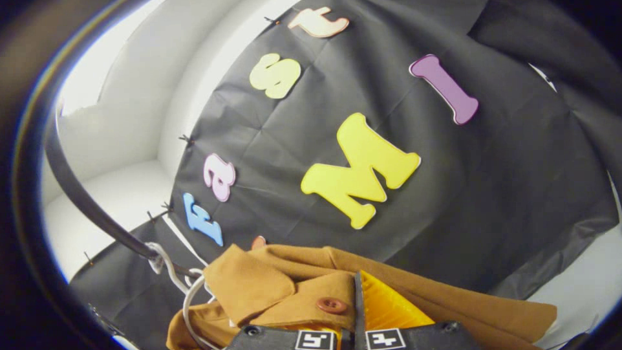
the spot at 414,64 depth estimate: 526 mm.
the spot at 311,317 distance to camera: 77 mm.
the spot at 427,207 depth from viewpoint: 579 mm.
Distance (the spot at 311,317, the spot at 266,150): 706 mm.
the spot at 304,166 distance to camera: 693 mm.
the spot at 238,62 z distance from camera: 790 mm.
